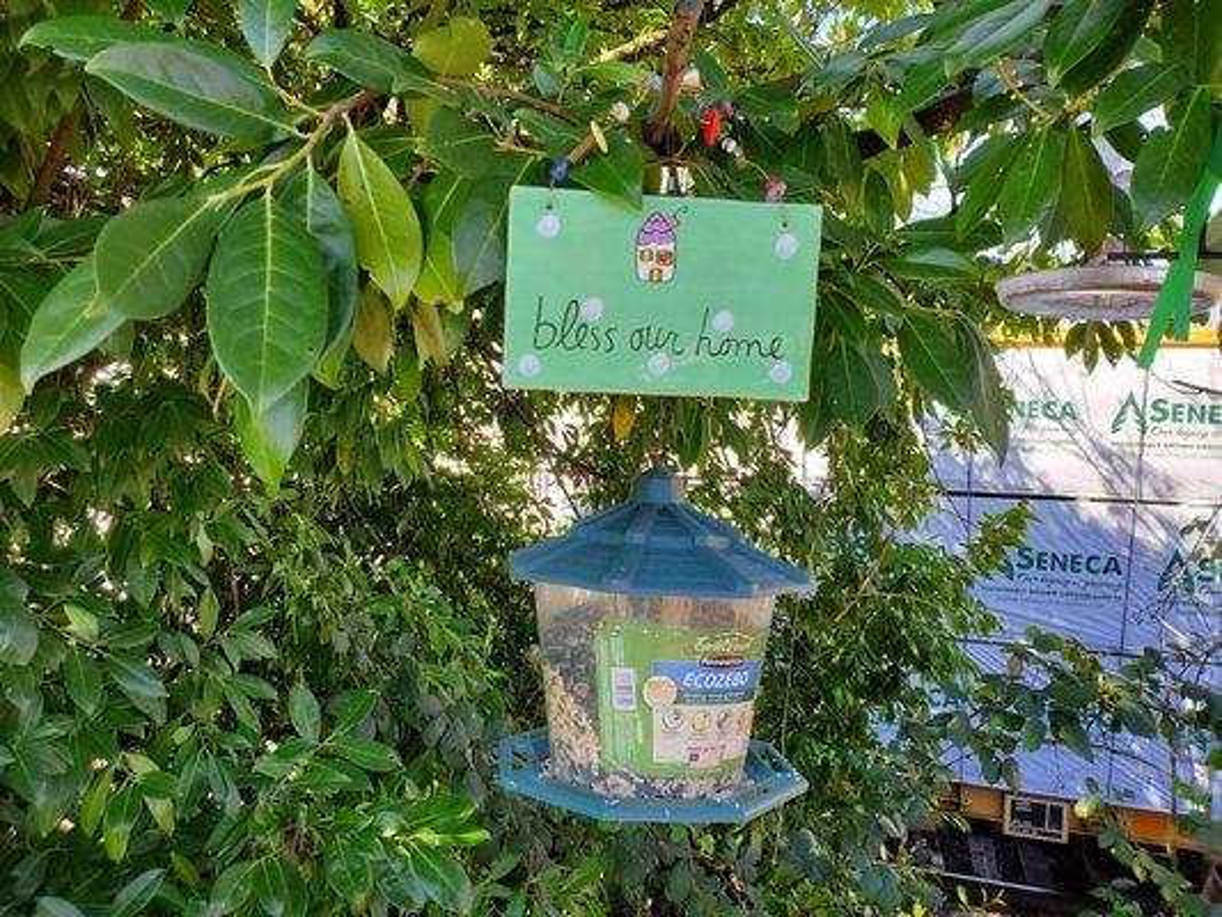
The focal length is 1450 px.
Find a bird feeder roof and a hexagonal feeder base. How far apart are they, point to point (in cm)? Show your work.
Bird feeder roof: at (656, 551), depth ~ 110.9 cm
Hexagonal feeder base: at (608, 808), depth ~ 112.1 cm
Offset in the image plane ~ 20.2 cm
Depth offset = 112.1 - 110.9 = 1.2 cm
Straight-line distance = sqrt(offset in the image plane**2 + depth offset**2) = sqrt(20.2**2 + 1.2**2) = 20.2 cm
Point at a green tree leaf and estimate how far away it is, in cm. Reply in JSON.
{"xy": [267, 303], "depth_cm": 73.0}
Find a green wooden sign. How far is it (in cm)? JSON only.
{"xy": [659, 296], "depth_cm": 85.8}
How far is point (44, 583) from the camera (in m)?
1.144
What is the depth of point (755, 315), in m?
0.864
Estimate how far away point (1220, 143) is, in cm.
79.5
